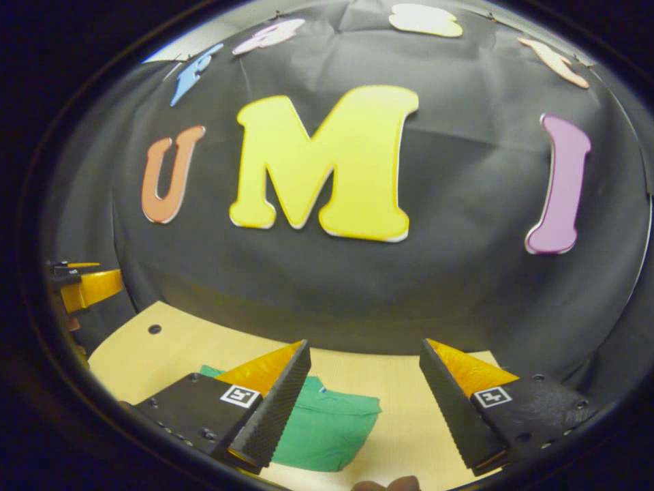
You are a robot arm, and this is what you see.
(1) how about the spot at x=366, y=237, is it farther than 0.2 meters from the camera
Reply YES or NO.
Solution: YES
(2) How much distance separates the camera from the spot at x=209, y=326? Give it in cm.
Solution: ~54 centimeters
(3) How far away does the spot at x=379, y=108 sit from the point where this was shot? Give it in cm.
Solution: ~30 centimeters
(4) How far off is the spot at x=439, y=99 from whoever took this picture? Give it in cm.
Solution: ~27 centimeters
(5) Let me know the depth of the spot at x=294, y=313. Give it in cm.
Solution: ~44 centimeters
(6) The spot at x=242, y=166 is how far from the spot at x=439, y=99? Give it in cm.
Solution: ~40 centimeters
